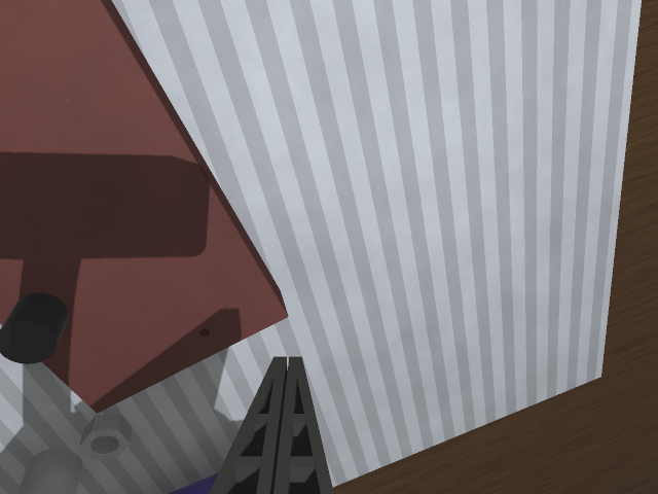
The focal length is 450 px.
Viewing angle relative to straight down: 31°
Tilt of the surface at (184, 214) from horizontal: 0°
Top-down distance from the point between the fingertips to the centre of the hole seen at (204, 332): 67 mm
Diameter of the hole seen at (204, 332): 6 mm
